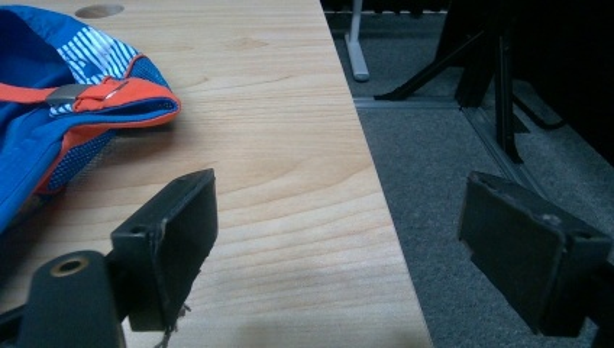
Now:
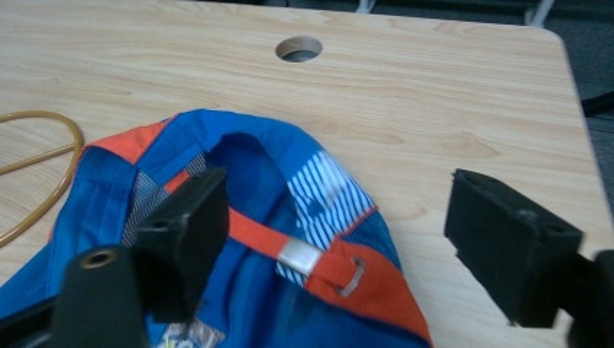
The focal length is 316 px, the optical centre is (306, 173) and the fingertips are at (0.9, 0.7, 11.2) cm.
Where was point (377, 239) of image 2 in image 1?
[148, 78]
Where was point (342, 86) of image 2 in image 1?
[140, 27]
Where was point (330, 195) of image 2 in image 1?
[101, 53]
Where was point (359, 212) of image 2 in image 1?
[129, 60]
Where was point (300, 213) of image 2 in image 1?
[76, 75]
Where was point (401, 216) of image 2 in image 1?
[187, 85]
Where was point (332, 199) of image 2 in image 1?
[104, 56]
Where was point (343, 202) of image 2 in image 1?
[115, 56]
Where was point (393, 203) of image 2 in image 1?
[180, 80]
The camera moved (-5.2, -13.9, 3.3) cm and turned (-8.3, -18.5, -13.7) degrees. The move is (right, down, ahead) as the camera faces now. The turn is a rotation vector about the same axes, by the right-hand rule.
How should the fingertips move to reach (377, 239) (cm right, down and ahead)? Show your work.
In image 1: (148, 78)
Lens distortion: small
Corrected for the turn = (148, 78) rotated by (8.3, 18.5, 13.7) degrees = (285, 14)
Parallax in y = 14 − 239 = -225 px
Pixels from centre = 14 − 173 = -159 px
Depth = (focal length × move down − pixels from centre × move ahead) / parallax = (316 × (-13.9) − (-159) × 3.3) / (-225) = (-4392.4 − (-524.7)) / (-225) = -3867.7 / (-225) = 17.2 cm
Right of the camera = (x − centre x) × depth / focal length = (377 − 306) × 17.2 / 316 = 3.9 cm
Down from the camera = (y − centre y) × depth / focal length = (239 − 173) × 17.2 / 316 = 3.6 cm
From the fingertips = (right, down, depth) − fingertips = (3.9, 3.6, 17.2) − (0.9, 0.7, 11.2) = (3.0, 2.9, 6.0) cm
Would the fingertips close on that exact spot? no
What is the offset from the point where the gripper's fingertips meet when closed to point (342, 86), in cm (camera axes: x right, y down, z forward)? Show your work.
In image 1: (140, 27)
Lens distortion: small
Corrected for the turn = (140, 27) rotated by (8.3, 18.5, 13.7) degrees = (288, -40)
Parallax in y = -40 − 86 = -126 px
Pixels from centre = -40 − 173 = -213 px
Depth = (focal length × move down − pixels from centre × move ahead) / parallax = (316 × (-13.9) − (-213) × 3.3) / (-126) = (-4392.4 − (-702.9)) / (-126) = -3689.5 / (-126) = 29.3 cm
Right of the camera = (x − centre x) × depth / focal length = (342 − 306) × 29.3 / 316 = 3.3 cm
Down from the camera = (y − centre y) × depth / focal length = (86 − 173) × 29.3 / 316 = -8.1 cm
From the fingertips = (right, down, depth) − fingertips = (3.3, -8.1, 29.3) − (0.9, 0.7, 11.2) = (2.4, -8.8, 18.1) cm
Would the fingertips close on that exact spot? no
